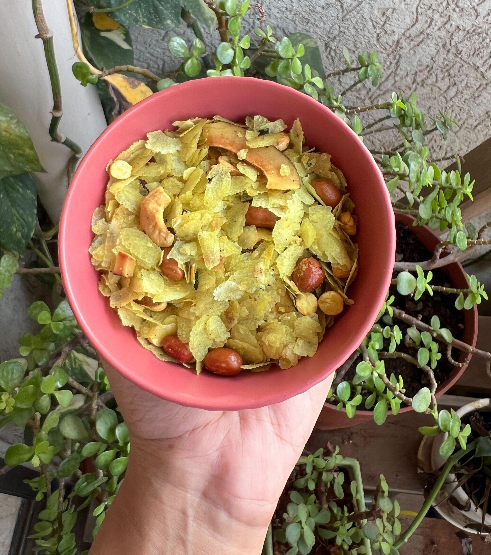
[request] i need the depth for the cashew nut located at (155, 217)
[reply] 25.2 centimeters.
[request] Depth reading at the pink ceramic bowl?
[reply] 26.1 centimeters.
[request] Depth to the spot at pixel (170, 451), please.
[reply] 29.1 centimeters.
